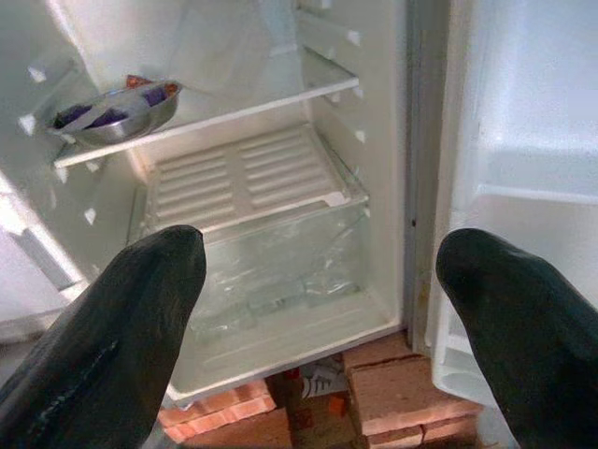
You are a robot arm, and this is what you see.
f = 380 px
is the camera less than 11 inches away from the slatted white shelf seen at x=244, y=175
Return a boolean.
False
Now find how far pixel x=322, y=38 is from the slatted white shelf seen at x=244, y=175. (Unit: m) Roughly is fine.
Approximately 0.24 metres
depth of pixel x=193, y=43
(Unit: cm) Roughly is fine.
Approximately 60 centimetres
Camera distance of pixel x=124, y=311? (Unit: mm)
Approximately 62 millimetres
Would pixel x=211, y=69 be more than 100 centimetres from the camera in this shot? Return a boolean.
False
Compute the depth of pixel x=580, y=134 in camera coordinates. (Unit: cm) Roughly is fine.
Approximately 31 centimetres
